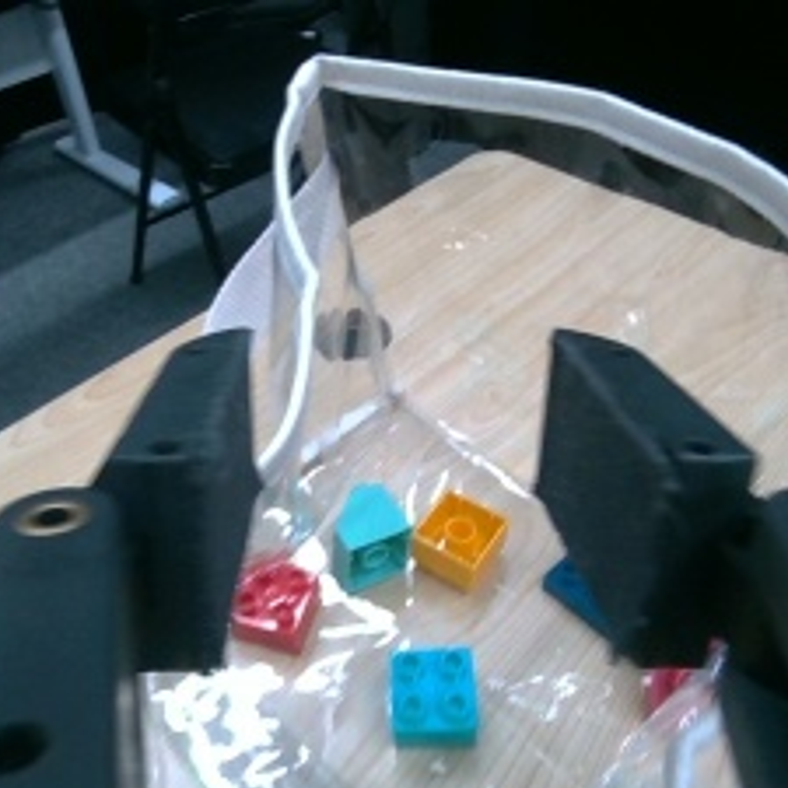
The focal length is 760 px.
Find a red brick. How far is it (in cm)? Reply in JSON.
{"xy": [274, 607], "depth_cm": 31.0}
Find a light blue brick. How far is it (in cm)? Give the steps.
Pixel: (432, 688)
Opposite edges: (436, 646), (436, 747)
Apparent size = 747 − 646 = 101 px
Actual size ≈ 3.6 cm
Distance = focal length × actual size ÷ apparent size = 760 × 3.6 ÷ 101 = 27.1 cm
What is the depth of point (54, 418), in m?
0.422
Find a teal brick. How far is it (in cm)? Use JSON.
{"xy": [372, 534], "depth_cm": 31.9}
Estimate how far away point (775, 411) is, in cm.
40.1
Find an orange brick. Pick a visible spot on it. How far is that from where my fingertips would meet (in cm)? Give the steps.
Where the fingertips would meet: at (390, 387), depth ≈ 10.8 cm
Orange brick: at (460, 537), depth ≈ 33.8 cm
Forward = object depth − fingertip depth = 33.8 − 10.8 = 23.0 cm
Right of the fingertips ≈ 4.1 cm
Down from the fingertips ≈ 5.6 cm
Straight-line distance = √(forward² + right² + down²) = √(23.0² + 4.1² + 5.6²) = 24.0 cm
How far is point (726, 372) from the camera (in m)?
0.424
